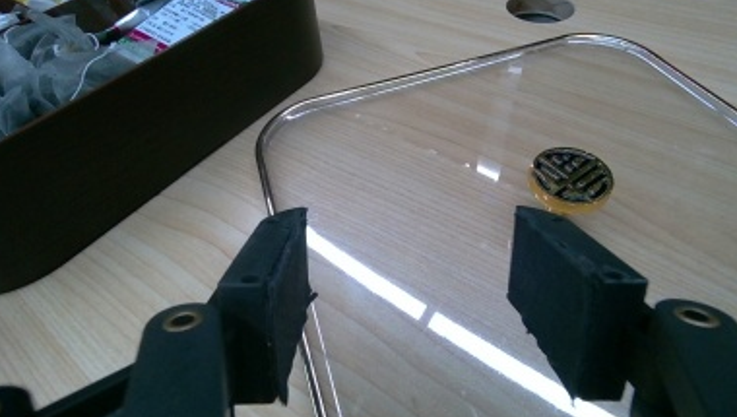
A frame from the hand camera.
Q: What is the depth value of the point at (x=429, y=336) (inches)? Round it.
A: It's roughly 6 inches from the lens.
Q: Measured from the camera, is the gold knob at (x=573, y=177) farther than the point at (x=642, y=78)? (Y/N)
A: N
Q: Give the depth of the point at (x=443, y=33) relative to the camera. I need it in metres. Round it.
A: Close to 0.30 metres.
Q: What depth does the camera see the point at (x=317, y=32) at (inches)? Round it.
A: About 11 inches from the camera.
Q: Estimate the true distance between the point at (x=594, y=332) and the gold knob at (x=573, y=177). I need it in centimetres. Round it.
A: Approximately 12 centimetres.
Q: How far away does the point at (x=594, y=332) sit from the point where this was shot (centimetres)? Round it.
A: About 7 centimetres from the camera.
